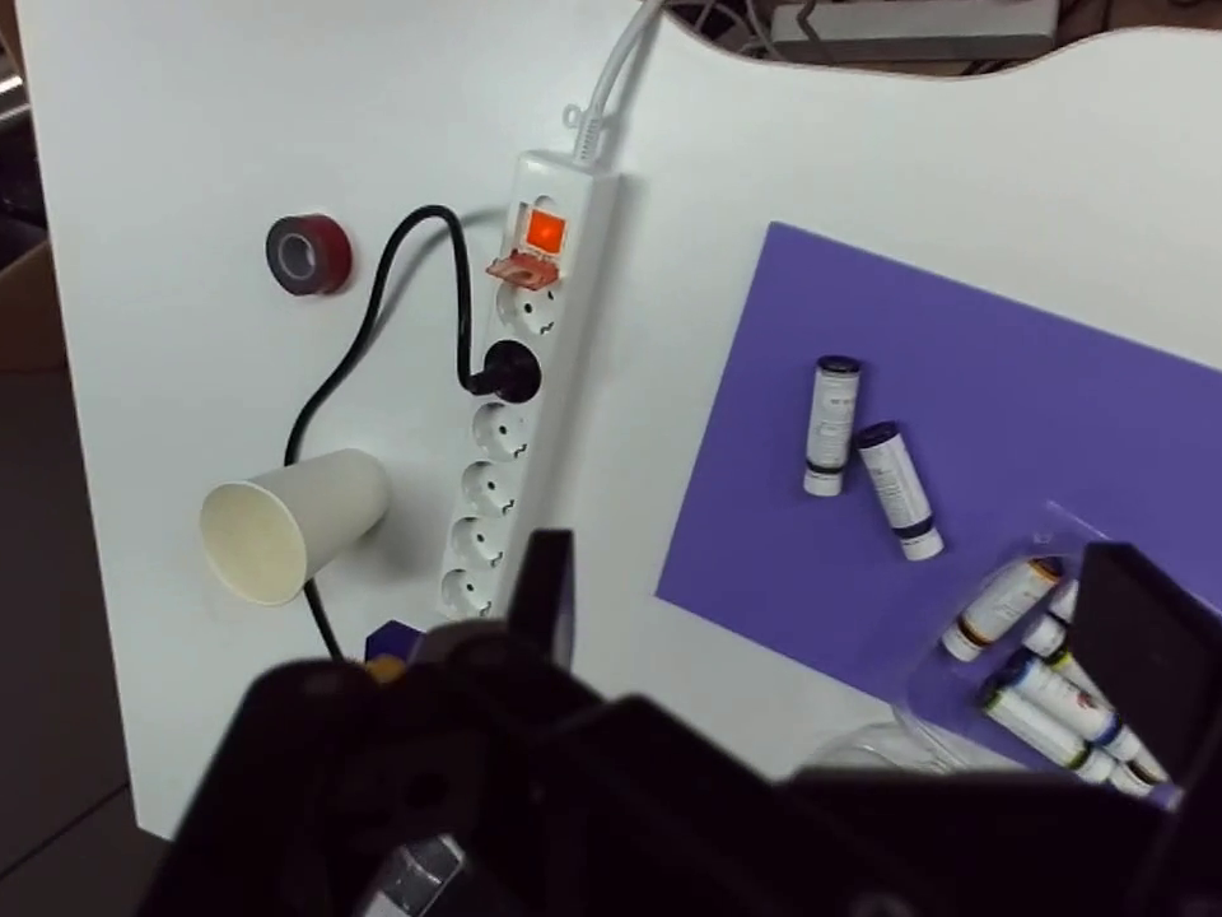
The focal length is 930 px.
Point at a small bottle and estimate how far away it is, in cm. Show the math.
Pixel: (880, 441)
Edges: (871, 425), (928, 557)
Size in pixels = √((928 − 871)² + (557 − 425)²) = 144 px
True size ≈ 8.2 cm
Depth = focal length × true size ÷ size in pixels = 930 × 8.2 ÷ 144 = 53.0 cm
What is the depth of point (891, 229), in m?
0.498
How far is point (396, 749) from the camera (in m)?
0.110
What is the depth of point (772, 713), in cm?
62.3
